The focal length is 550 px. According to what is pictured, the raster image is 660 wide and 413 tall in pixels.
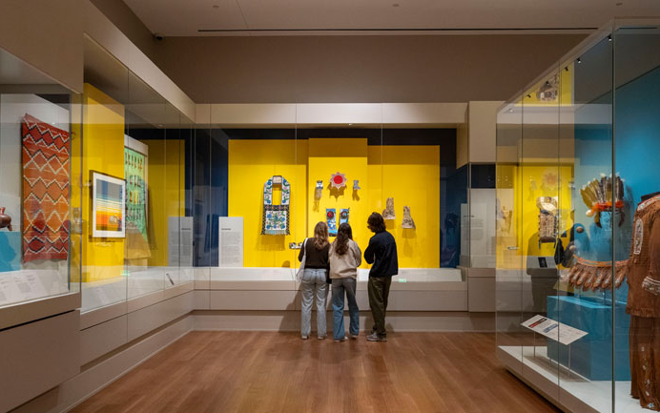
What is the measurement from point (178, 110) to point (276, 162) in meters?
1.68

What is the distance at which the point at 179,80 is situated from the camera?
909cm

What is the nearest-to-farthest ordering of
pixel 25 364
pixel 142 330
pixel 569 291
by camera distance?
pixel 25 364 → pixel 569 291 → pixel 142 330

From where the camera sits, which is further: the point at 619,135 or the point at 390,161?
the point at 390,161

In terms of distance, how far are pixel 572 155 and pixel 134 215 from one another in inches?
162

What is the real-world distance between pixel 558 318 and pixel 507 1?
4.99 m

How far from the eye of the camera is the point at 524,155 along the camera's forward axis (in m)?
5.21

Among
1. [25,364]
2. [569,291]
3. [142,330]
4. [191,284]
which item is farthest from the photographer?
[191,284]

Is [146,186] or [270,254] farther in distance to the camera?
[270,254]

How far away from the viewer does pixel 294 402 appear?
4.33m

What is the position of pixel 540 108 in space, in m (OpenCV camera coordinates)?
(1.82, -0.85, 4.85)

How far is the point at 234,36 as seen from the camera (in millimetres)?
9006

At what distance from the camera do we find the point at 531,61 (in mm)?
9089

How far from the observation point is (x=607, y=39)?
3.62 metres

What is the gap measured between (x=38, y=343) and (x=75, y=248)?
93 cm

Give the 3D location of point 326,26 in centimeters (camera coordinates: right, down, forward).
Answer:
(-6, -276, 850)

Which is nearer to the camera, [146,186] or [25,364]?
[25,364]

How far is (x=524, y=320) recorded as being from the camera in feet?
16.4

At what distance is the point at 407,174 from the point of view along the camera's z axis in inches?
321

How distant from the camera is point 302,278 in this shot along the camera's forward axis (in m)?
7.19

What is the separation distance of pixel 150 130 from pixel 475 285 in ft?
15.9

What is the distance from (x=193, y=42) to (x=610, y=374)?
7805 millimetres

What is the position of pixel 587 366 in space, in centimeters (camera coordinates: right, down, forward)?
(178, 111, 386)
